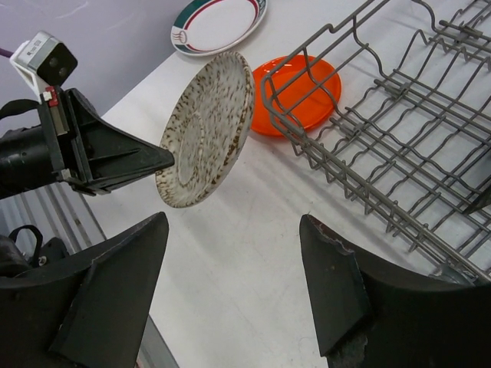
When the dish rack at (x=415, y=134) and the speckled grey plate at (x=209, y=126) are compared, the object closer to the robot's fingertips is the speckled grey plate.
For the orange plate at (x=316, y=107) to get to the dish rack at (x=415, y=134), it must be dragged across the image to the right.
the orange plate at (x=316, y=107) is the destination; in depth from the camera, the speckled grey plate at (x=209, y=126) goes farther
